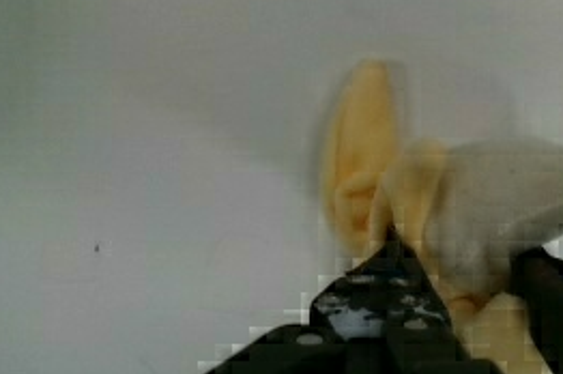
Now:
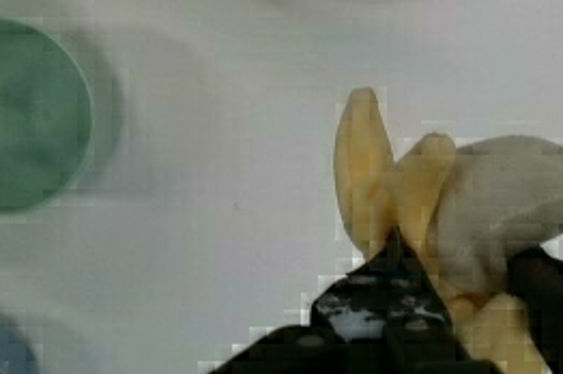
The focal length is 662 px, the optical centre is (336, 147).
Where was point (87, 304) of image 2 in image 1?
out of view
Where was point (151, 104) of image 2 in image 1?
out of view
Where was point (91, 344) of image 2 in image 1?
out of view
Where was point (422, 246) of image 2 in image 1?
moved
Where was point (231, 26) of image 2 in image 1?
out of view
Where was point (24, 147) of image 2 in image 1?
out of view
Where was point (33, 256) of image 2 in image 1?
out of view
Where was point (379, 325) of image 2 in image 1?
on the gripper
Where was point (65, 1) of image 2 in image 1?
out of view
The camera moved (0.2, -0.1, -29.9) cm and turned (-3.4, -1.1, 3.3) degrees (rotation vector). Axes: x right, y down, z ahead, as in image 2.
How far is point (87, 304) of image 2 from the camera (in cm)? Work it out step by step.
In image 1: out of view, so can't triangulate
Depth ~ 46.5 cm
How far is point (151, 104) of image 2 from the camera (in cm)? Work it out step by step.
In image 1: out of view, so can't triangulate
Depth ~ 46.6 cm
